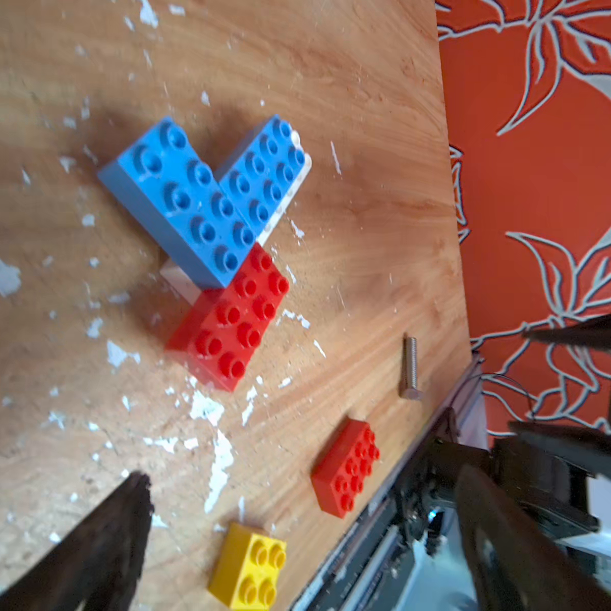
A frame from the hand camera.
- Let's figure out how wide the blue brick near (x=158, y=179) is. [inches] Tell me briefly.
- Probably around 1.4 inches.
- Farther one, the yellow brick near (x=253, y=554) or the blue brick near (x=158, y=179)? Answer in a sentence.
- I'd go with the yellow brick.
